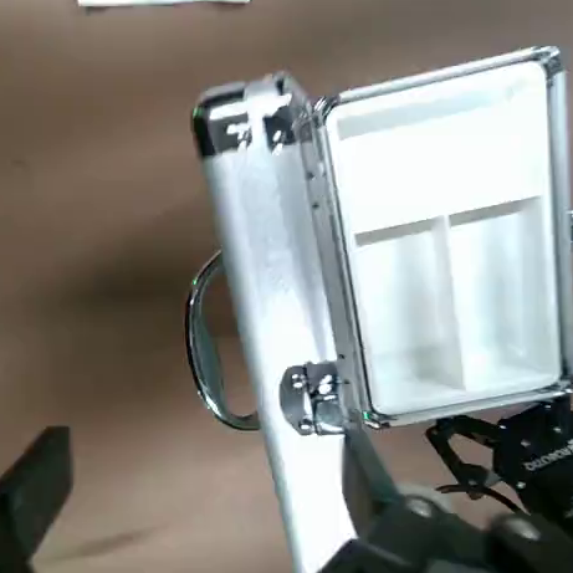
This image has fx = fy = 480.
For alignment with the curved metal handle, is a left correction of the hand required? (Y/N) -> Y
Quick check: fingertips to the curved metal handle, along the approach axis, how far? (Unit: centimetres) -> 11.2cm
